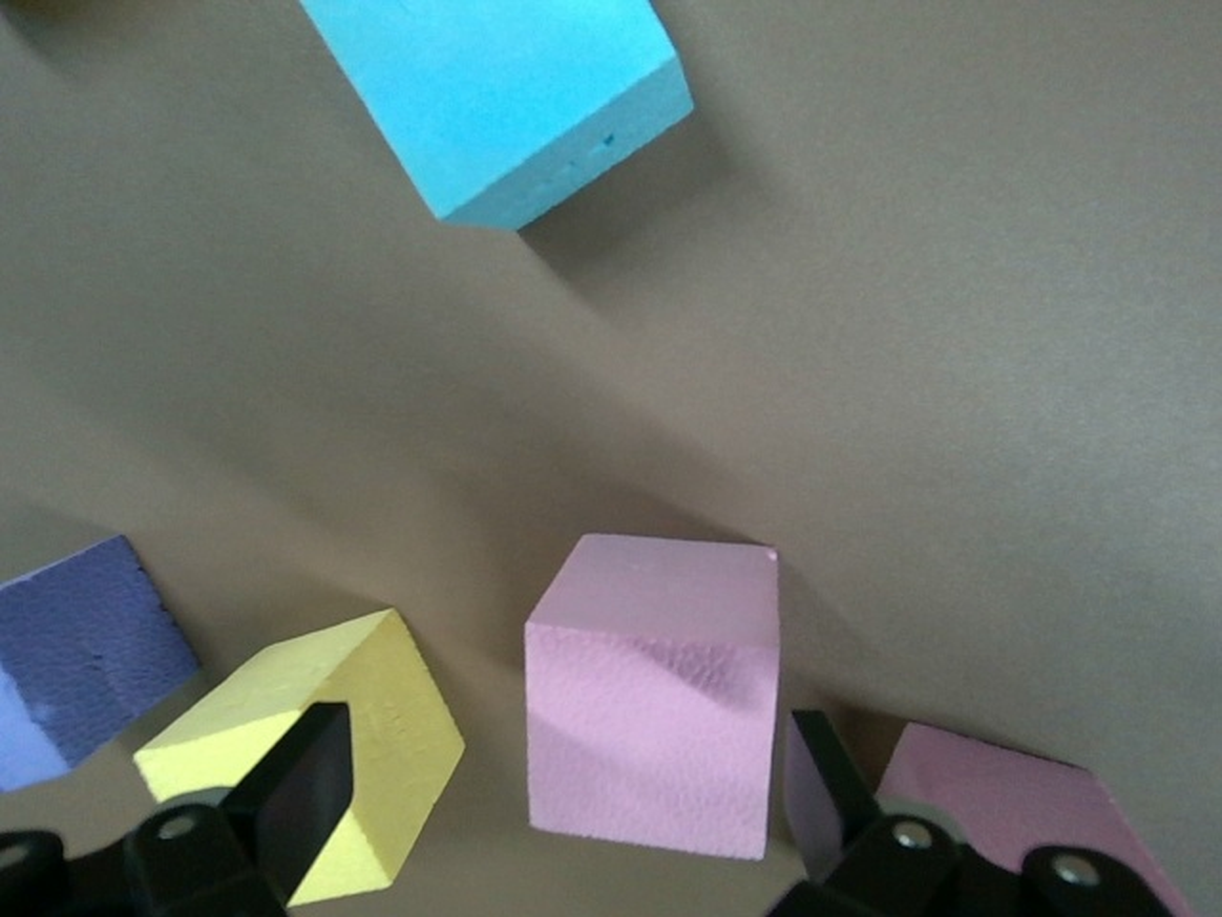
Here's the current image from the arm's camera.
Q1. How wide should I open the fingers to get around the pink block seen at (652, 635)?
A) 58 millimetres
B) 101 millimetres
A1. A) 58 millimetres

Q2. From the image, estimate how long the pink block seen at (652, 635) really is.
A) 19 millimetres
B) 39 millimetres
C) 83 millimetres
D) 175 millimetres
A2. C) 83 millimetres

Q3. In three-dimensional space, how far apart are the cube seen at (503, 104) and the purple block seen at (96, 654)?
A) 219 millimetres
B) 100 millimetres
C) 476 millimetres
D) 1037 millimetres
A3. A) 219 millimetres

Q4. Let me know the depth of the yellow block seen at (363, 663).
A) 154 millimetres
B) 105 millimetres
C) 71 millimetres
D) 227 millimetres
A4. D) 227 millimetres

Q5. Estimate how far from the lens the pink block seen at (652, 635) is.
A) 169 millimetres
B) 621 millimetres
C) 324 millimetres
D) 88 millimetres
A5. A) 169 millimetres

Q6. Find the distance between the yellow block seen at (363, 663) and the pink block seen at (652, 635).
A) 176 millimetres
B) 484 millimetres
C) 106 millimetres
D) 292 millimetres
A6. C) 106 millimetres

